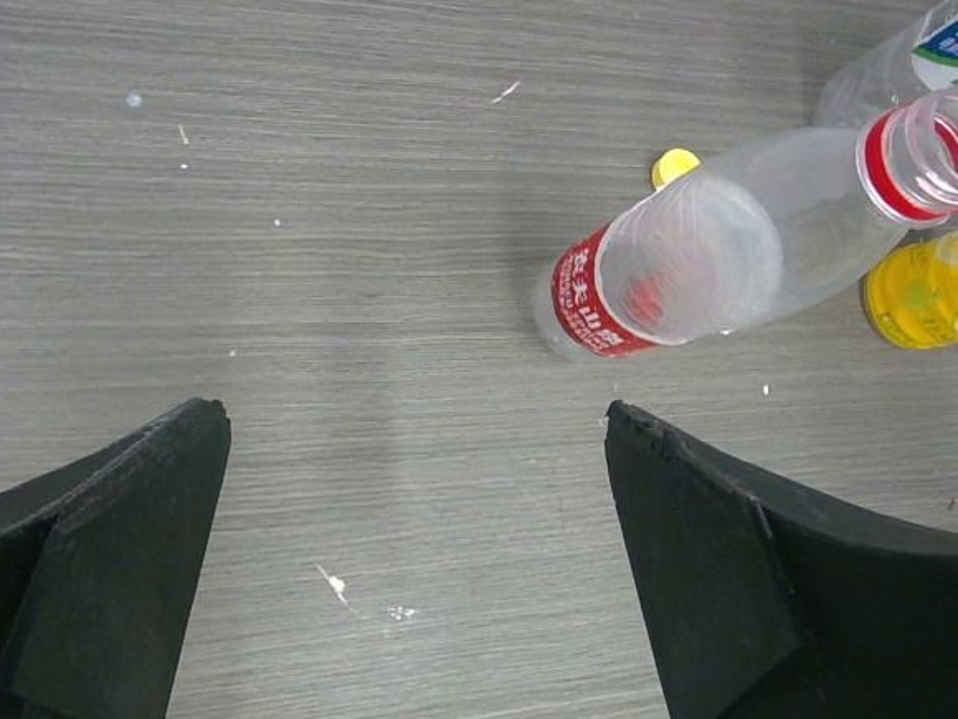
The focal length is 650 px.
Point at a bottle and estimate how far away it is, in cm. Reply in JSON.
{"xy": [780, 220], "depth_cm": 19.3}
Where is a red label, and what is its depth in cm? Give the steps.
Location: (582, 311)
Endpoints: (573, 246), (617, 356)
Apparent size = √((617 − 573)² + (356 − 246)²) = 118 px
Real size ≈ 5.7 cm
Depth = focal length × real size / apparent size = 650 × 5.7 / 118 = 31.4 cm
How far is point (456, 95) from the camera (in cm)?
38.0
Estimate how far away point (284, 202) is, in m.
0.35
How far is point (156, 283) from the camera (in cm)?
32.5
